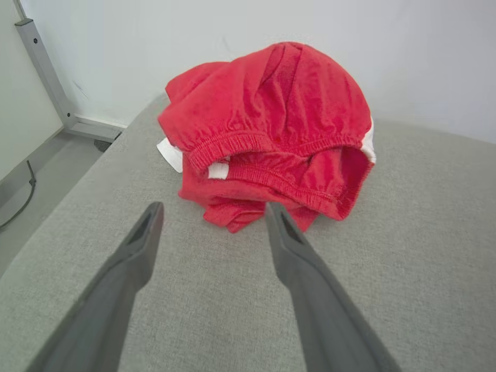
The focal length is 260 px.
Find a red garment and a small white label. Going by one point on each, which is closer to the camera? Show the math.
Red garment: pixel (276, 116), depth ≈ 23.4 cm
Small white label: pixel (218, 170), depth ≈ 21.1 cm
Compare the depths: 21.1 < 23.4
Closer: small white label
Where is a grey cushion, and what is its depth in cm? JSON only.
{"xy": [429, 253], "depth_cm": 23.0}
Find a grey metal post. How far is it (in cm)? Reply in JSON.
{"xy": [45, 74], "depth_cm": 69.2}
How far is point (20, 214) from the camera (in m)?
0.693
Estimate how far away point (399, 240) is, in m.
0.240
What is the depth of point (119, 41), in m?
0.615
